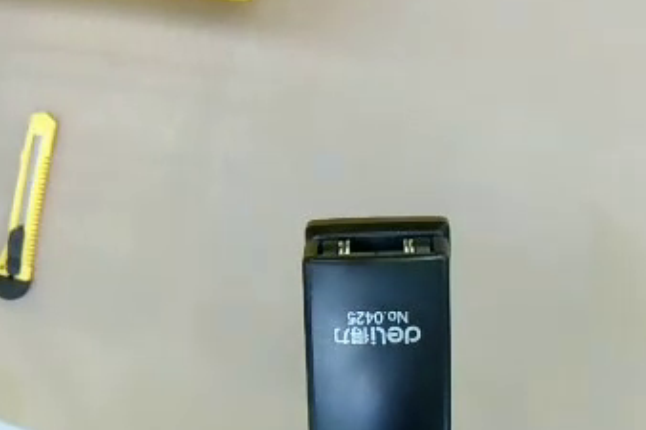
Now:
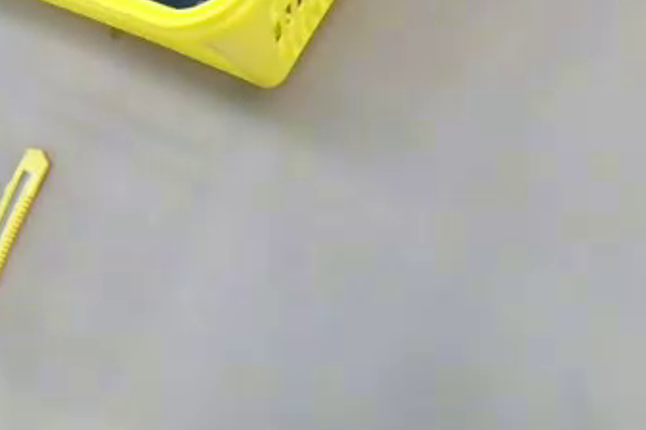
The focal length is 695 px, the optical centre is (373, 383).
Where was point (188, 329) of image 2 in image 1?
[229, 233]
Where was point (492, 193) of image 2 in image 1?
[474, 47]
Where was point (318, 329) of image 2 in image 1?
[348, 203]
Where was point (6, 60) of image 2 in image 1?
out of view
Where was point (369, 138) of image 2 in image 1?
[350, 23]
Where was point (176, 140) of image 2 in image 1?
[171, 68]
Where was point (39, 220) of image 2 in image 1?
[60, 176]
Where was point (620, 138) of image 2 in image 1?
out of view
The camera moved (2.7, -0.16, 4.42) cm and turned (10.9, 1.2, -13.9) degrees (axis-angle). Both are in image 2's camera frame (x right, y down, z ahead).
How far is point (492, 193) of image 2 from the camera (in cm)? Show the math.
Same point in image 1: (474, 47)
Lens distortion: too large to triangulate
Estimated depth ≈ 42.0 cm
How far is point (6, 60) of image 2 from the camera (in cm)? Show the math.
Same point in image 1: out of view, so can't triangulate
Estimated depth ≈ 43.9 cm
